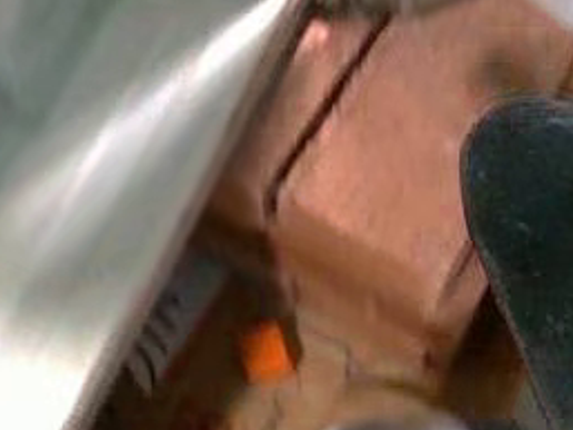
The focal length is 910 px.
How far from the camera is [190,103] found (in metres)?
0.448

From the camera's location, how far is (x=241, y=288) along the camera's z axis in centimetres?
65.5

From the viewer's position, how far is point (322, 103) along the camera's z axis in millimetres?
503

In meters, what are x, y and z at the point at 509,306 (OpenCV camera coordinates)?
(0.022, 0.009, 0.099)

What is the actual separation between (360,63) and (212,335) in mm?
240

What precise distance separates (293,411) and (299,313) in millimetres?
64

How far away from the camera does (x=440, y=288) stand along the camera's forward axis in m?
0.475

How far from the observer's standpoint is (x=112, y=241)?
1.390ft

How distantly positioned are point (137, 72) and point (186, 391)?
0.267m

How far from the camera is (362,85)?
0.504 meters

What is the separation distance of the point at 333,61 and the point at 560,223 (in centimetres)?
43.4

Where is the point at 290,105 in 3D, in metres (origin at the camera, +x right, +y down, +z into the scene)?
(0.002, -0.060, 0.502)

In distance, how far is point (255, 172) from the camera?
1.611ft

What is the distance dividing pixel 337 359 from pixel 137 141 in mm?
259

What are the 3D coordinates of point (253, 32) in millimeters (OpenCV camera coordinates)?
(-17, -93, 461)

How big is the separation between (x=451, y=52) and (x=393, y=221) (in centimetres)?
10.4

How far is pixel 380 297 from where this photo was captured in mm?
523

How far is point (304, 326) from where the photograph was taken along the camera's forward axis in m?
0.645
